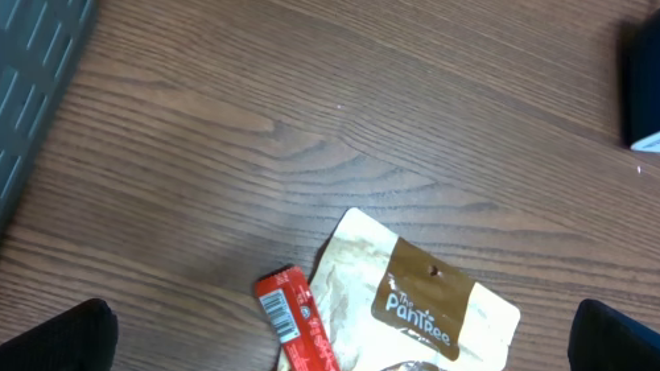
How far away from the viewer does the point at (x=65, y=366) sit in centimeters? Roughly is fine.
8 centimetres.
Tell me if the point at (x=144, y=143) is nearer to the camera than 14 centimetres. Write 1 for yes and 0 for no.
0
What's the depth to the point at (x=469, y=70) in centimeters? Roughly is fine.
34 centimetres.
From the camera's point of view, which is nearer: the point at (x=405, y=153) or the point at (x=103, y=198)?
The point at (x=103, y=198).
